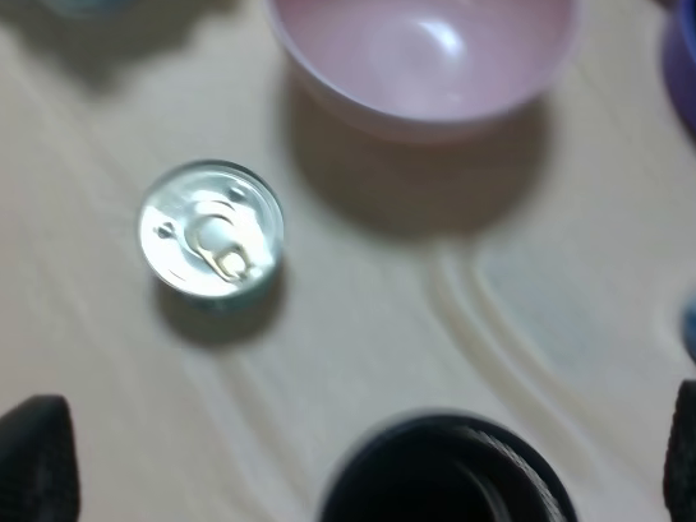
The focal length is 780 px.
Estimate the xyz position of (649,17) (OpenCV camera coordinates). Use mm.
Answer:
(173, -140, 447)

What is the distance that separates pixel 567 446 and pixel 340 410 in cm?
10.8

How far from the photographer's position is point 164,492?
34.8cm

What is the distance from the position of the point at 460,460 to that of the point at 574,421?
3.33 inches

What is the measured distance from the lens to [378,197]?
401 millimetres

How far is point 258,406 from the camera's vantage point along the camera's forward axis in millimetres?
363

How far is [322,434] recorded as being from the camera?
361mm

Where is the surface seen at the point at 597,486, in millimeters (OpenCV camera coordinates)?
(115, 104, 364)

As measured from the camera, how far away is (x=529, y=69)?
387 millimetres

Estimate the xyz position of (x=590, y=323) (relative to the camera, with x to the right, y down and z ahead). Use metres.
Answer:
(0.120, 0.031, 0.389)

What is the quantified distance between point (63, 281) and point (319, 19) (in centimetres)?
18.9

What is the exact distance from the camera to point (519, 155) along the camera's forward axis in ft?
1.360

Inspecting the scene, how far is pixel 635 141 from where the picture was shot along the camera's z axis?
422mm

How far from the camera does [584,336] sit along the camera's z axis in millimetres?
386

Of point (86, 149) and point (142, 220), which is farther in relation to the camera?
point (86, 149)

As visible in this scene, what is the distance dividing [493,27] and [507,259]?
0.416 feet

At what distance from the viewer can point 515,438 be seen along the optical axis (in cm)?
27.5

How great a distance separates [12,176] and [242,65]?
0.425ft

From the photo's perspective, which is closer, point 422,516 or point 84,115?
point 422,516

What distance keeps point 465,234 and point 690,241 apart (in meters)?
0.117
